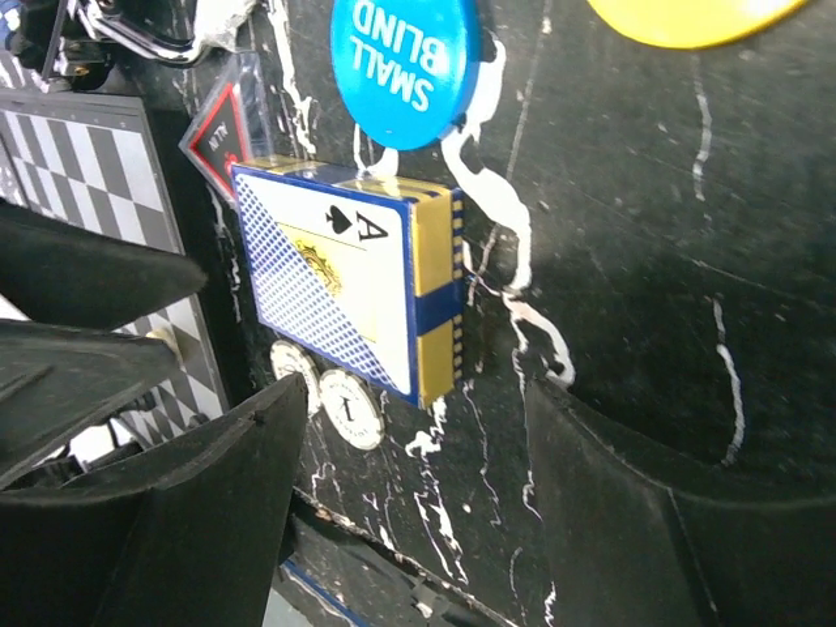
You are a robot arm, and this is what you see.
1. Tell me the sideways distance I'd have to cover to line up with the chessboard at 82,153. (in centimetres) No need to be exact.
Around 19 centimetres left.
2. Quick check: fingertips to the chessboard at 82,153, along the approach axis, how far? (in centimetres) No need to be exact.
Estimated 18 centimetres.
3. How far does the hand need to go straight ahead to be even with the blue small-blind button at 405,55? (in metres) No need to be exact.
The blue small-blind button at 405,55: 0.06 metres.
